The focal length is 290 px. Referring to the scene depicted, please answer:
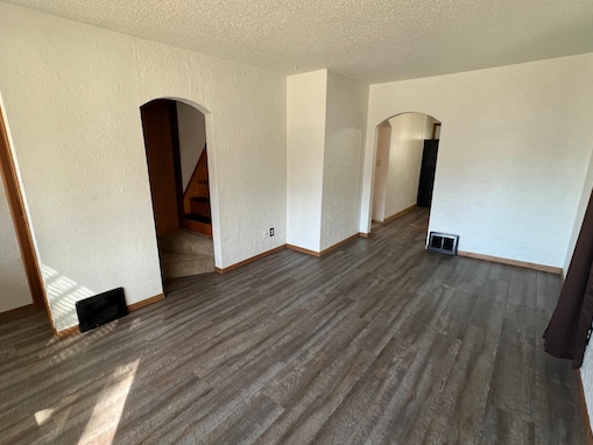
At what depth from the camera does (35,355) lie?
6.89ft

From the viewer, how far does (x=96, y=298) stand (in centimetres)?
246

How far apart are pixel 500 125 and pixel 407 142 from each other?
2.80 metres

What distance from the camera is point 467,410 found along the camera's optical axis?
5.78ft

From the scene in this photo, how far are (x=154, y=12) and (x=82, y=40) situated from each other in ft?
2.15

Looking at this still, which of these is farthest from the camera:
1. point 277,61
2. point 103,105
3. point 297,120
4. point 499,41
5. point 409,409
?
point 297,120

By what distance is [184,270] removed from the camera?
3.60 m

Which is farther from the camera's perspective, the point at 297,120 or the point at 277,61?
the point at 297,120

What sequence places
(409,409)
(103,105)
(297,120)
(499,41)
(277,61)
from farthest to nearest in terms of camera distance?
(297,120) > (277,61) > (499,41) > (103,105) > (409,409)

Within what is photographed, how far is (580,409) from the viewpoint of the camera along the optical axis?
5.89ft

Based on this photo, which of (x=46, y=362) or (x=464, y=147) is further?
(x=464, y=147)

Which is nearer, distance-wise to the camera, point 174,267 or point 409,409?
point 409,409

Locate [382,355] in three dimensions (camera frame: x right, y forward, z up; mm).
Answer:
(643, 2211, -1011)

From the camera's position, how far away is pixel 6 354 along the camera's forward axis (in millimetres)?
2102

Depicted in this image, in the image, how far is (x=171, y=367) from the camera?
2032mm

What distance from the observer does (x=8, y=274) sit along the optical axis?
2.57 m

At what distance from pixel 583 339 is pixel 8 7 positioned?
4.29 m

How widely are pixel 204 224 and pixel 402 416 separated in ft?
11.0

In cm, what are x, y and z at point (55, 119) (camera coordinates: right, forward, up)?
(-180, 210, 77)

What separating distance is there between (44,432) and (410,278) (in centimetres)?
344

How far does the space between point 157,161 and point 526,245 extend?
5.14 m

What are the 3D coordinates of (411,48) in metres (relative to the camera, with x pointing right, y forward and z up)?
(1.11, 2.93, 1.68)

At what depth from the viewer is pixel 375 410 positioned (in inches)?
68.5
